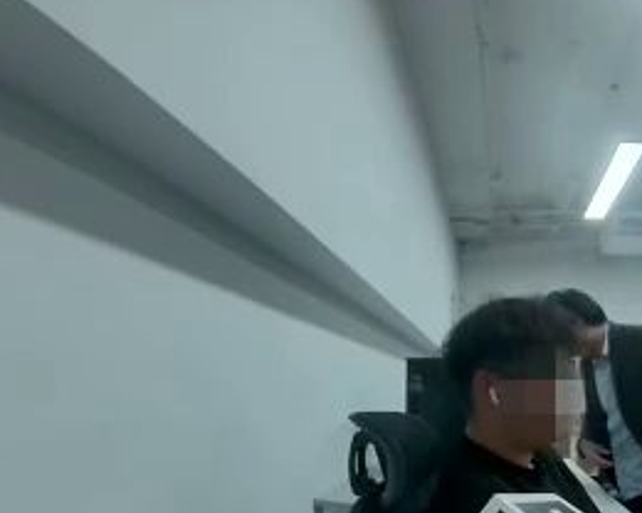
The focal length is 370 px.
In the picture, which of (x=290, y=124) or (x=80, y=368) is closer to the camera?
(x=80, y=368)

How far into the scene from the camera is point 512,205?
4.160 m

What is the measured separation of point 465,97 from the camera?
2.680 meters

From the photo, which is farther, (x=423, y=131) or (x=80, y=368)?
(x=423, y=131)

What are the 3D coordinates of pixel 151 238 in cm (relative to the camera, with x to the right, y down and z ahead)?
(-30.4, -4.1, 68.7)

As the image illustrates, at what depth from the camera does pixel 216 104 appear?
662 millimetres

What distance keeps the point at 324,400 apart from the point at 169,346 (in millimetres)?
679

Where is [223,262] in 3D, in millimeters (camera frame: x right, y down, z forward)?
(-217, 10, 859)

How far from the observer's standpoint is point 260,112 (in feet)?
2.605

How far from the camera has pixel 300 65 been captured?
99.3 cm

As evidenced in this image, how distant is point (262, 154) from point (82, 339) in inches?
18.46

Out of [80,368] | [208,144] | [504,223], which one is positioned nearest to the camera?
[80,368]

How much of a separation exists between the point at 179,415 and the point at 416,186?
2.072 m

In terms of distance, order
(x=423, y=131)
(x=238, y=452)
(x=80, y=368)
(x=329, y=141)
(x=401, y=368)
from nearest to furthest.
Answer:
(x=80, y=368) → (x=238, y=452) → (x=329, y=141) → (x=401, y=368) → (x=423, y=131)

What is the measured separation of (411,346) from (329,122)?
1847mm

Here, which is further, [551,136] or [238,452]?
[551,136]

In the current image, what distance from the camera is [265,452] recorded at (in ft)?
2.824

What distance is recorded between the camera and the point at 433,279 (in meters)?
2.778

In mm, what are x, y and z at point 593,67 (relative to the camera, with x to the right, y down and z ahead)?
(1861, -1526, 2265)

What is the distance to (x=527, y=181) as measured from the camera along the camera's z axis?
3684 millimetres

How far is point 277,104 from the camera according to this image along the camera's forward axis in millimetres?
864

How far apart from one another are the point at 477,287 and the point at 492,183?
1743 millimetres

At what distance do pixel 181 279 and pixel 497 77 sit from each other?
2796mm
